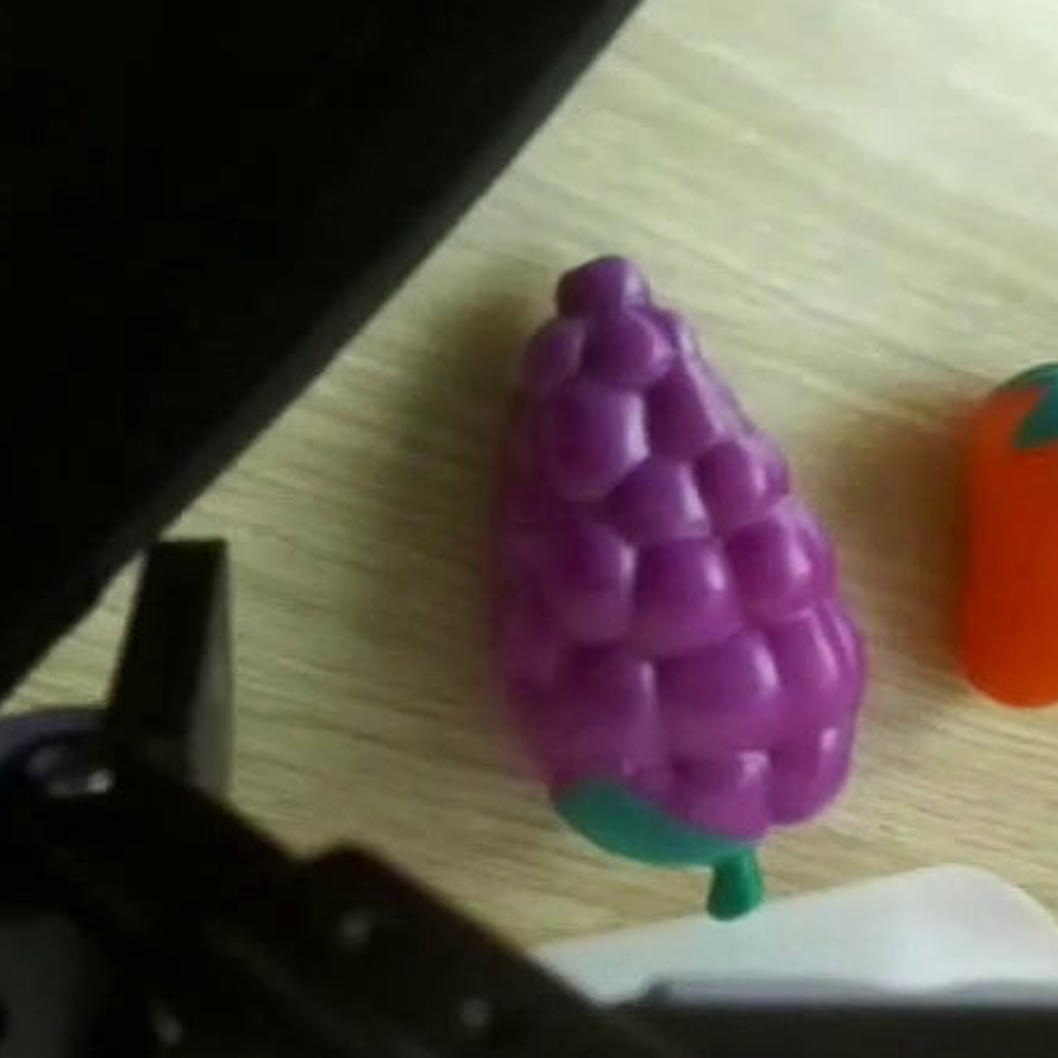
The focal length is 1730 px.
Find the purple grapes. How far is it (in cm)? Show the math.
Position in the image: (686, 606)
Endpoints: (521, 371), (781, 828)
Size in pixels = sqrt((781 - 521)^2 + (828 - 371)^2) = 526 px
Real size ≈ 6.5 cm
Depth = focal length * real size / size in pixels = 1730 * 6.5 / 526 = 21.4 cm
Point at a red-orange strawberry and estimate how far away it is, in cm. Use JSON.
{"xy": [1049, 580], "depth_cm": 23.7}
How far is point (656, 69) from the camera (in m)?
0.235
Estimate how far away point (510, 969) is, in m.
0.089
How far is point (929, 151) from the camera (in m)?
0.253
